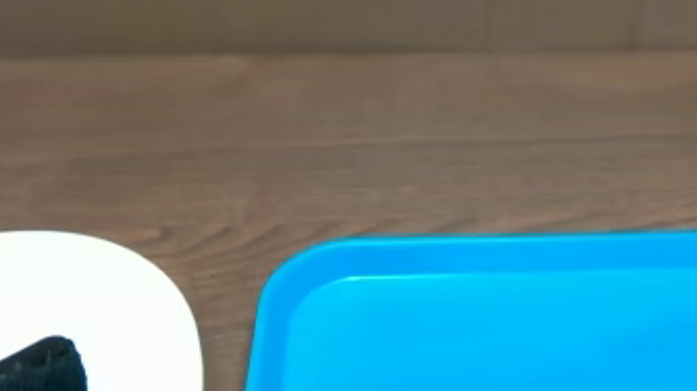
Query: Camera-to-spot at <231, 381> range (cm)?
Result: I'd estimate 31.3 centimeters.
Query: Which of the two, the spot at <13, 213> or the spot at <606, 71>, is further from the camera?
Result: The spot at <606, 71> sits farther back.
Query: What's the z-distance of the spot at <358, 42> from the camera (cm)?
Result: 60.8 centimeters from the camera.
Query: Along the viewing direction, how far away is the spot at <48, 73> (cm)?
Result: Approximately 57.9 centimeters.
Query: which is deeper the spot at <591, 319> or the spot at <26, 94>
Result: The spot at <26, 94> is the farther one.
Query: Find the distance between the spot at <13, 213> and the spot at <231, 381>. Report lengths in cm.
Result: Somewhere around 19.5 centimeters.
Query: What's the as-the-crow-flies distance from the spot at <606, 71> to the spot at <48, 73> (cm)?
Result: About 47.7 centimeters.
